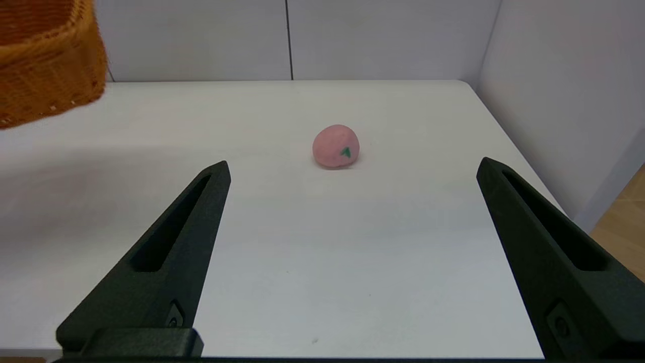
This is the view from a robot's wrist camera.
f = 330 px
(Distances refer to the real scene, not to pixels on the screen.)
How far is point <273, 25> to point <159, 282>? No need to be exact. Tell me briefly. Between point <273, 25> and point <159, 282>, the distance is 614 millimeters.
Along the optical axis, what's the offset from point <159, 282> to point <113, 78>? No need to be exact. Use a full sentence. The difference in camera distance, point <113, 78> minus point <159, 282>, is 608 millimeters.
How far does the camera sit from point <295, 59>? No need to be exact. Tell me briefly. The range from the camera to point <295, 59> is 637 millimeters.
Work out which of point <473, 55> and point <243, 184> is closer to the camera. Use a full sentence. Between point <243, 184> and point <473, 55>, the nearer to the camera turns out to be point <243, 184>.
